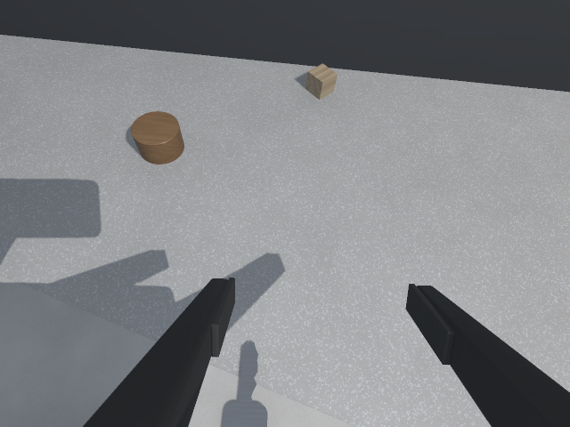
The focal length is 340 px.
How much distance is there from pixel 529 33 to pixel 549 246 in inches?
12.37

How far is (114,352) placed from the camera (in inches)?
7.15

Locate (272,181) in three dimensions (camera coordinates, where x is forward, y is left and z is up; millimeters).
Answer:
(248, 9, 23)

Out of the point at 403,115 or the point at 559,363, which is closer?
the point at 559,363

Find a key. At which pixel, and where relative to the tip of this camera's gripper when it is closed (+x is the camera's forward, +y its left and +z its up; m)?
[246,405], offset (0.050, 0.032, -0.068)

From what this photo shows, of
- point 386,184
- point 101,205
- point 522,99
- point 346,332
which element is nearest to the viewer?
point 346,332

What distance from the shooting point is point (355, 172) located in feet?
0.846

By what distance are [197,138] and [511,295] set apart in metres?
0.244

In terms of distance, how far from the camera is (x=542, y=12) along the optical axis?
0.386 metres

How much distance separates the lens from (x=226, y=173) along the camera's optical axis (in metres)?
0.249

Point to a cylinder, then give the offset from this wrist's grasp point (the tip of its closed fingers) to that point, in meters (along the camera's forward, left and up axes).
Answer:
(158, 137), offset (0.113, 0.100, 0.081)

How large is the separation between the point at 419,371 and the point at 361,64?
0.394 m

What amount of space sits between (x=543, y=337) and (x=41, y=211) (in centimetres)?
32.3

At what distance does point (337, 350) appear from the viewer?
0.190 m

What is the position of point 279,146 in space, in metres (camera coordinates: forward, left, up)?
(0.266, 0.005, 0.053)

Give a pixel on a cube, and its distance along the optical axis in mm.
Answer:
[321, 81], 282 mm

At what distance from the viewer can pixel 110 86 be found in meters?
0.288

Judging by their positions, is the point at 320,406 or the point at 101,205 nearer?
the point at 320,406

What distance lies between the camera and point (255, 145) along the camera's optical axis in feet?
0.869

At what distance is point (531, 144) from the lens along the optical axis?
0.286 meters
